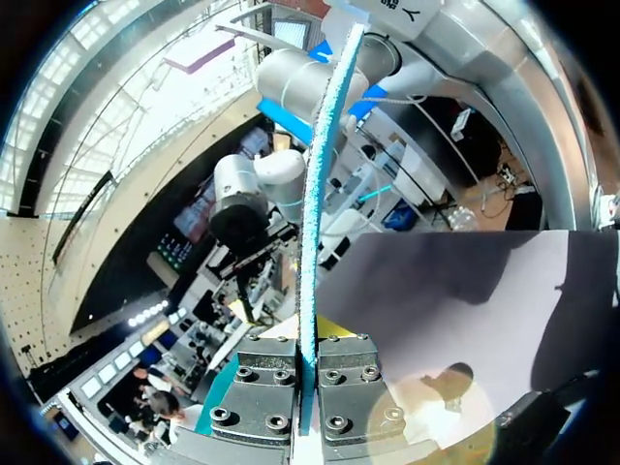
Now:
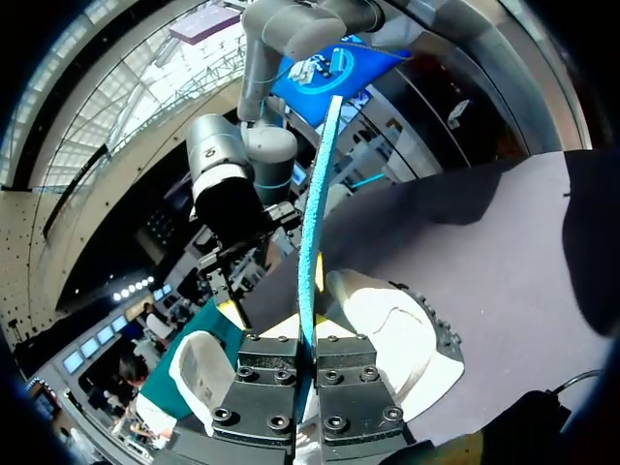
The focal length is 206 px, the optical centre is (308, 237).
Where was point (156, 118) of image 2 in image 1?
[159, 142]
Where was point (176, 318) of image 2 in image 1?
[194, 342]
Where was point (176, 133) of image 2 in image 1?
[182, 157]
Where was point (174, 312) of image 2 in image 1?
[191, 335]
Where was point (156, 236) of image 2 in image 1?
[167, 260]
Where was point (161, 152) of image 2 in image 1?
[167, 177]
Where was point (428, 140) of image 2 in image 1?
[434, 156]
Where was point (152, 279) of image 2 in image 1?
[166, 303]
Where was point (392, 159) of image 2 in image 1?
[400, 178]
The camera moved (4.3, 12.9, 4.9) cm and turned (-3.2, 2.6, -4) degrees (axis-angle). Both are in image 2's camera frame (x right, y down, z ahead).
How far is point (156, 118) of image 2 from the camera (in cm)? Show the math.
Same point in image 1: (159, 142)
Lens distortion: too large to triangulate
Depth by eye: about 336.8 cm
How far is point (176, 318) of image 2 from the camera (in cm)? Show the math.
Same point in image 1: (194, 342)
Lens distortion: too large to triangulate
Depth by eye: about 444.4 cm
